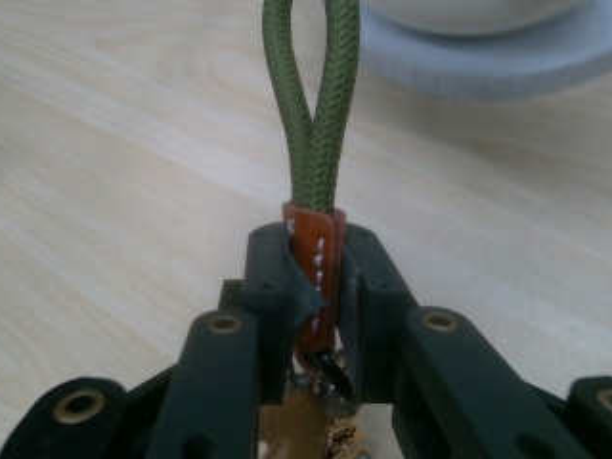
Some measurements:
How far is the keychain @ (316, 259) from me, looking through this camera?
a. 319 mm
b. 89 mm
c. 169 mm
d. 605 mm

b. 89 mm

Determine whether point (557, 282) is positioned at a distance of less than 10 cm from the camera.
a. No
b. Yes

a. No

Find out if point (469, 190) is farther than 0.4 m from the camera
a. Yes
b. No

b. No

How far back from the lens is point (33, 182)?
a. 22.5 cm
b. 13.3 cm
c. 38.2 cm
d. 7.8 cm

a. 22.5 cm

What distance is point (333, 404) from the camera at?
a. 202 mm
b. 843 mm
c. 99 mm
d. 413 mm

c. 99 mm

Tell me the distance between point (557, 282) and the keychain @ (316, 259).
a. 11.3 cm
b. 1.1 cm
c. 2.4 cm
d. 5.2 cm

a. 11.3 cm

